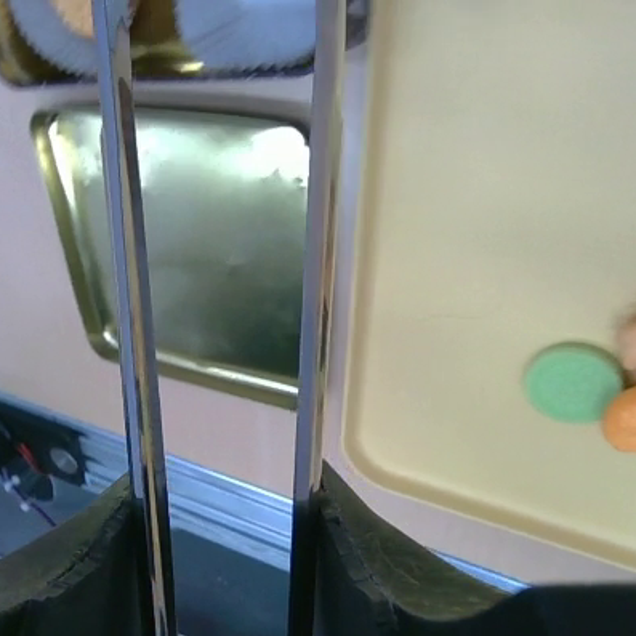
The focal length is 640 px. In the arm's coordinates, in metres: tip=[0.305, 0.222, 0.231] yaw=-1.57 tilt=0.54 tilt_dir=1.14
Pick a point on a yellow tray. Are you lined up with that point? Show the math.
Yellow tray: at (551, 135)
Where the gripper would land: (449, 196)
Gap right in the image ≈ 0.036 m
Gap up in the image ≈ 0.032 m
Image right, in the arm's axes = (cos(yaw), sin(yaw)) = (cos(-1.57), sin(-1.57)) = (0.001, -1.000)
Image up, in the arm's axes = (-sin(yaw), cos(yaw)) = (1.000, 0.001)
Move = gap right × image right + gap up × image up = 0.036 × (0.001, -1.000) + 0.032 × (1.000, 0.001) = (0.032, -0.036) m
Goal = tip + move = (0.305, 0.222) + (0.032, -0.036) = (0.337, 0.186) m
Distance to move = √(0.032² + (-0.036)²) = 0.048 m
Lined up (within 0.02 m)? 0.048 ≥ 0.02, so no
